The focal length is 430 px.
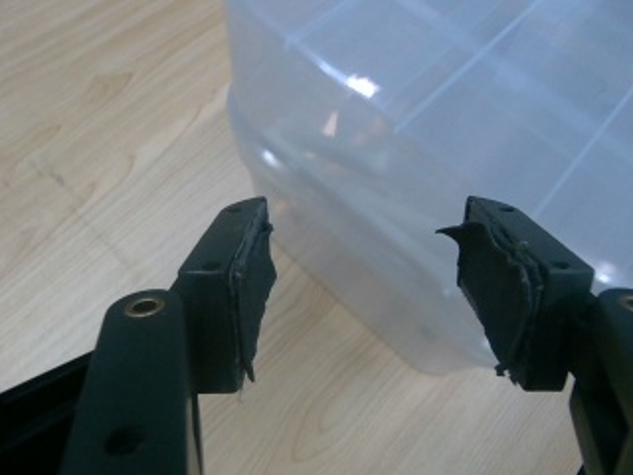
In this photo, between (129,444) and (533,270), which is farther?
(533,270)

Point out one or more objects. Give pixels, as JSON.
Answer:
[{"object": "box", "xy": [471, 149]}]

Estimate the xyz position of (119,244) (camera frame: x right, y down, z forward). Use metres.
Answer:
(-0.129, 0.005, 0.287)

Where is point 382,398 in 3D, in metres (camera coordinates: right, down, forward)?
(0.040, 0.097, 0.257)

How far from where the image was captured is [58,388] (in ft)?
0.223

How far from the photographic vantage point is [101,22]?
14.24 inches

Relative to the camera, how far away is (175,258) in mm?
285

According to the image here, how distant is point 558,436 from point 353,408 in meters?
0.127

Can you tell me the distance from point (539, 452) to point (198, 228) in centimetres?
25.6

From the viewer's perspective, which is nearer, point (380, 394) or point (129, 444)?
point (129, 444)

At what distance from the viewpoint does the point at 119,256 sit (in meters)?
0.284

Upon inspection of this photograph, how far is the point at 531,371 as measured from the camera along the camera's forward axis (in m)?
0.081

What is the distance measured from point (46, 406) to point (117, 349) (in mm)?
16

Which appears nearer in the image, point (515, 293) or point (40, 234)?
point (515, 293)

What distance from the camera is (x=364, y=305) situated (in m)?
0.274

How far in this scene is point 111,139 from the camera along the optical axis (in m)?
0.318

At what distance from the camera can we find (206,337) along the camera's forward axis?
3.22 inches

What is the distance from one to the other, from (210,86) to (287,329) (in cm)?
20.2
